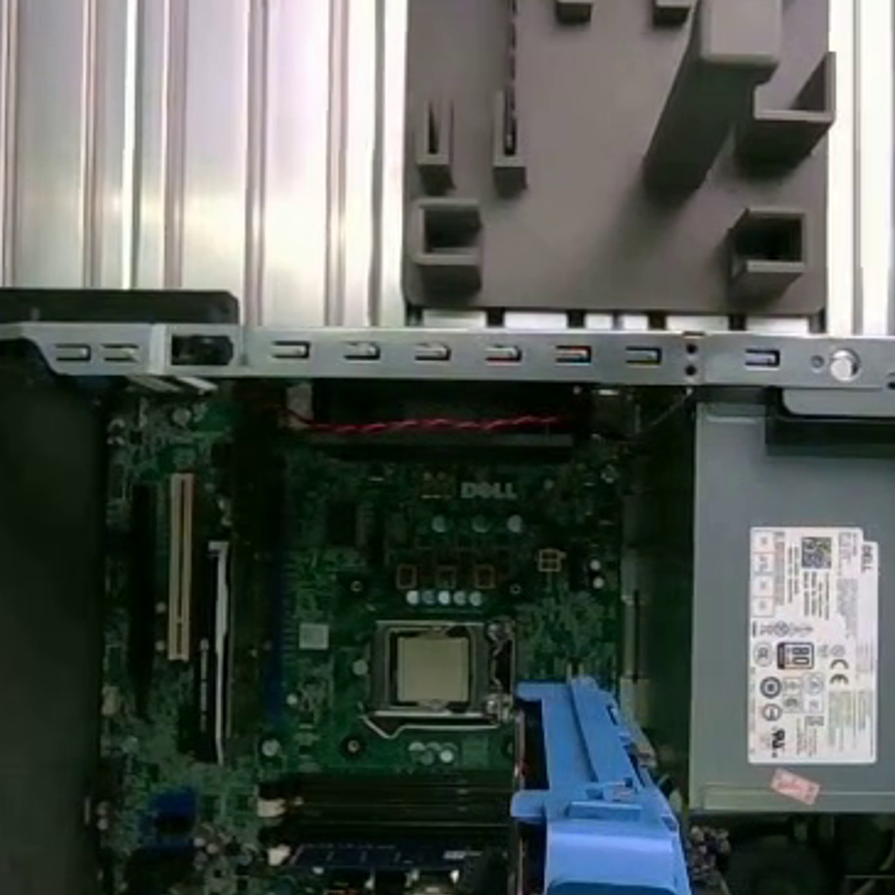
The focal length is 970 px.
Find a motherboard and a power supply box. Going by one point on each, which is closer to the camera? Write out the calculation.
Motherboard: at (410, 528), depth ≈ 45.5 cm
Power supply box: at (817, 636), depth ≈ 31.8 cm
Comparison: 31.8 < 45.5
Answer: power supply box
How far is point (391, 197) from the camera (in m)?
0.473
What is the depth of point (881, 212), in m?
0.479
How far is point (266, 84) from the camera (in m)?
0.473
